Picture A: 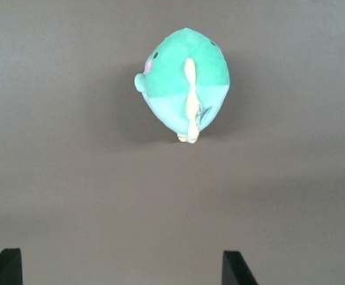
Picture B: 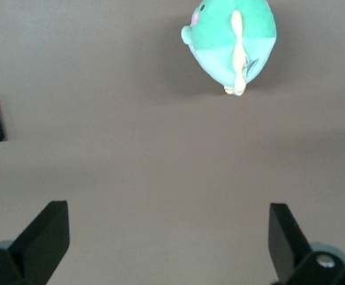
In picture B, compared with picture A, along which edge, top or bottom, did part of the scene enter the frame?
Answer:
Bottom.
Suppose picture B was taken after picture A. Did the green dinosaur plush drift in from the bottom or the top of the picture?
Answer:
The bottom.
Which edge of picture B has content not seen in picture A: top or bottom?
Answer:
Bottom.
